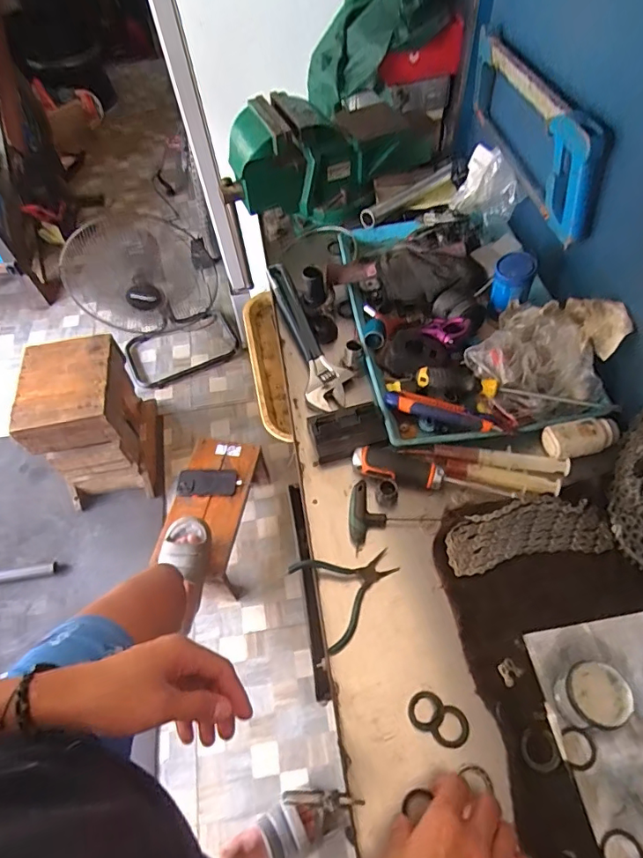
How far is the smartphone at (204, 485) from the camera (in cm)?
138.3
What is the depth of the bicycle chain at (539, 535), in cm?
57.7
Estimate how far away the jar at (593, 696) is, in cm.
45.8
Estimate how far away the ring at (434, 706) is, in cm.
48.3
